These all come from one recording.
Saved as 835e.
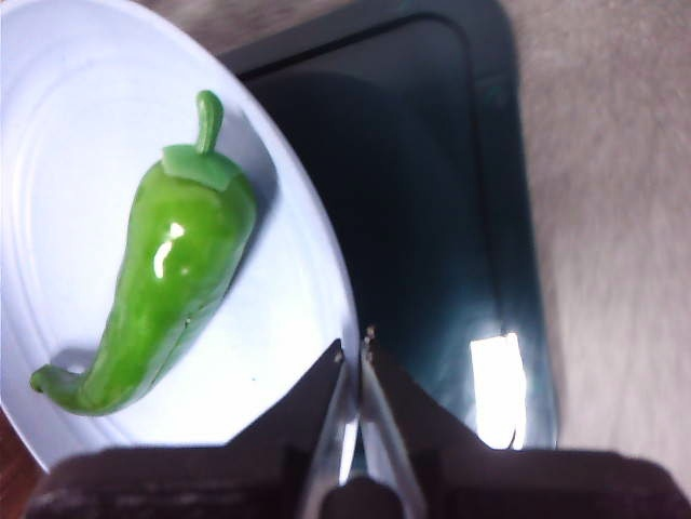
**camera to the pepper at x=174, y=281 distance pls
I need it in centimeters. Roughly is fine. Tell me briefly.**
About 15 cm from the camera.

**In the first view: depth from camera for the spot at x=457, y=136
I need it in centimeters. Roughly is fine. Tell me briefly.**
About 16 cm.

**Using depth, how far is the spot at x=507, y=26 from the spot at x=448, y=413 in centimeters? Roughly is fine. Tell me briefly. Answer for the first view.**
Roughly 11 cm in a straight line.

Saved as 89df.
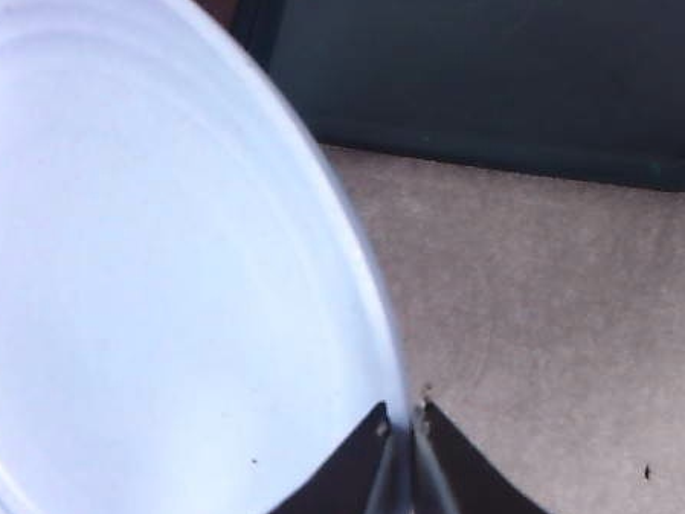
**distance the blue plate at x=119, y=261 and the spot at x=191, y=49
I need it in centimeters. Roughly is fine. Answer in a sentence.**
That's roughly 6 cm.

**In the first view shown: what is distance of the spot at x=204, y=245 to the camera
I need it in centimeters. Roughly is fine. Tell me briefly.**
14 cm, roughly.

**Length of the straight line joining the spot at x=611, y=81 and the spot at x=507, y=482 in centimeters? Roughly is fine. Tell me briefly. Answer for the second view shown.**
Approximately 26 cm.

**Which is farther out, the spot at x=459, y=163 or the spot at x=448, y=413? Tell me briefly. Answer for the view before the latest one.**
Looks like the spot at x=459, y=163.

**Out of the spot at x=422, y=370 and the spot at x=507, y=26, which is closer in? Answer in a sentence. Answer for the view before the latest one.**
That's the spot at x=507, y=26.

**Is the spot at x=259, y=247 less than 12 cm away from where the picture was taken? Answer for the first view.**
No

